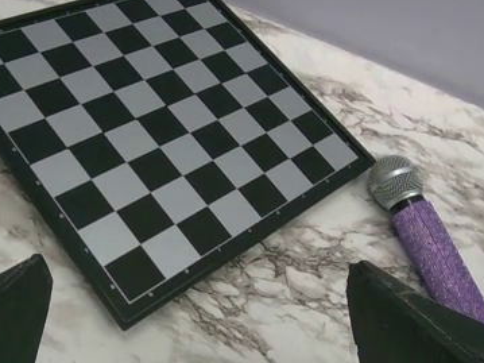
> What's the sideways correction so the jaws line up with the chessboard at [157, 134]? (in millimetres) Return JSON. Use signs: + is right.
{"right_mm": -50}
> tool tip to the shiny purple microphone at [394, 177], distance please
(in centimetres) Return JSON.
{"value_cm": 41}
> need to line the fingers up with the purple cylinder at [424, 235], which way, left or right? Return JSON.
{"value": "right"}
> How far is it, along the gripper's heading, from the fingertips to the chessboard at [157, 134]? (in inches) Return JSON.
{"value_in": 11}
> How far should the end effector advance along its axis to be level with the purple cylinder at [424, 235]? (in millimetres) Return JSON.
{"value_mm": 215}
